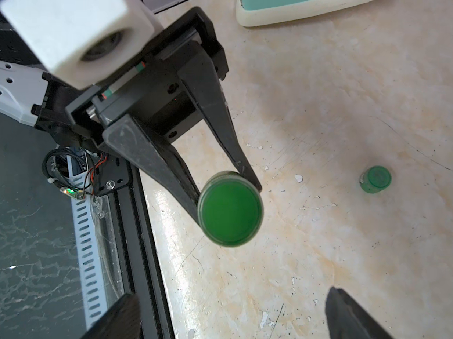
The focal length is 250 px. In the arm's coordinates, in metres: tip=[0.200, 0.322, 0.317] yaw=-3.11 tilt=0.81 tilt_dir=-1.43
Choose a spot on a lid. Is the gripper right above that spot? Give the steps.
Lid: at (229, 201)
Spot straight below the gripper: (254, 271)
Gap right in the image ~ -0.004 m
Gap up in the image ~ 0.041 m
Image right, in the arm's axes = (cos(yaw), sin(yaw)) = (cos(-3.11), sin(-3.11)) = (-1.000, -0.032)
Image up, in the arm's axes = (-sin(yaw), cos(yaw)) = (0.032, -1.000)
Move = gap right * image right + gap up * image up = -0.004 * (-1.000, -0.032) + 0.041 * (0.032, -1.000) = (0.005, -0.041) m
New position = tip + move = (0.200, 0.322) + (0.005, -0.041) = (0.205, 0.281) m
Length of the move = sqrt(0.005**2 + (-0.041)**2) = 0.041 m
Lined up (within 0.02 m)? 0.041 >= 0.02, so no
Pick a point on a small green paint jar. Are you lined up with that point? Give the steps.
Small green paint jar: at (376, 178)
Spot straight below the gripper: (254, 271)
Gap right in the image ~ 0.180 m
Gap up in the image ~ 0.121 m
Image right, in the arm's axes = (cos(yaw), sin(yaw)) = (cos(-3.11), sin(-3.11)) = (-1.000, -0.032)
Image up, in the arm's axes = (-sin(yaw), cos(yaw)) = (0.032, -1.000)
Move = gap right * image right + gap up * image up = 0.180 * (-1.000, -0.032) + 0.121 * (0.032, -1.000) = (-0.176, -0.127) m
New position = tip + move = (0.200, 0.322) + (-0.176, -0.127) = (0.024, 0.195) m
Length of the move = sqrt((-0.176)**2 + (-0.127)**2) = 0.217 m
Lined up (within 0.02 m)? 0.217 >= 0.02, so no
